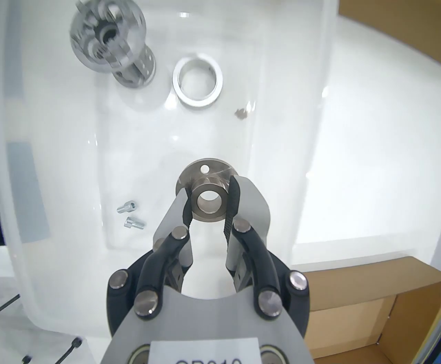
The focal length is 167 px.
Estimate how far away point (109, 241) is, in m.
0.196
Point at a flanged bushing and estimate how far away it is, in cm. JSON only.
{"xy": [206, 171], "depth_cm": 12.7}
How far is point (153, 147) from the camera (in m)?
0.182
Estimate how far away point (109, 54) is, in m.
0.114
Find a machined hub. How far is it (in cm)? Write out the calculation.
Position in the image: (110, 48)
Edge pixels: (70, 44), (145, 44)
Apparent span = 145 - 70 = 75 px
Physical span ~ 5.4 cm
Distance = focal length * physical span / apparent span = 167 * 5.4 / 75 = 12.0 cm
